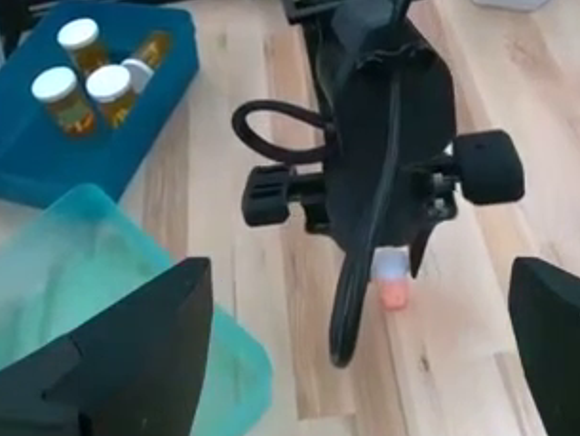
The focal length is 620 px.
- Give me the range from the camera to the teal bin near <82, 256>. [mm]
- 584 mm.
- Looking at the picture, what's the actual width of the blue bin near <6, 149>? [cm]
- roughly 27.0 cm
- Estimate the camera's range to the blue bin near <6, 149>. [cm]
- Looks like 68.8 cm.
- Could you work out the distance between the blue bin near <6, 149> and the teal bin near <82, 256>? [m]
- Best guess: 0.191 m.
